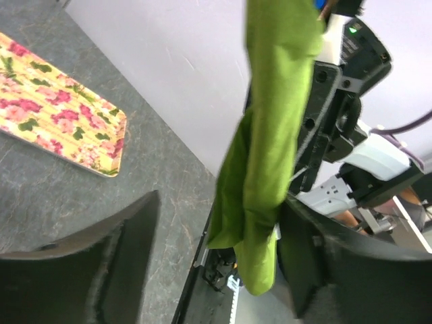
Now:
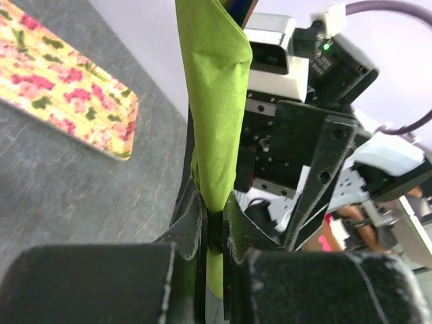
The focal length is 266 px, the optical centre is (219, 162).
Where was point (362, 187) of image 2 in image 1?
[348, 194]
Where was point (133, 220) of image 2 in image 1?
hidden
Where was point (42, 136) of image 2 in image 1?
[29, 157]
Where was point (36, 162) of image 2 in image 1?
[21, 182]
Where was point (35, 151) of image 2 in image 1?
[21, 172]
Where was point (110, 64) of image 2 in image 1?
[99, 84]
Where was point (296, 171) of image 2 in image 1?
hidden
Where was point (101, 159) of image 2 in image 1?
[88, 177]
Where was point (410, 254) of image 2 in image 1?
hidden
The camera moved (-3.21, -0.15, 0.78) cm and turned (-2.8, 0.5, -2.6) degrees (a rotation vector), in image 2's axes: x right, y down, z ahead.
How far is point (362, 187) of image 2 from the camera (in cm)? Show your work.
Match in image 1: (348, 194)
Lens distortion: small
Without the rotation = (348, 194) rotated by (2.8, -0.5, 2.6) degrees = (343, 186)
Parallax in x = 343 - 362 = -19 px
Pixels from centre = 343 - 219 = 124 px
Depth = (focal length * move right - pixels from centre * move ahead) / parallax = (266 * (-3.21) - 124 * 0.78) / (-19) = (-853.86 - 96.72) / (-19) = -950.58 / (-19) = 50.0 cm
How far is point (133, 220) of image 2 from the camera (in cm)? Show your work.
Match in image 1: hidden, so can't triangulate
Estimated depth ~ 46.6 cm
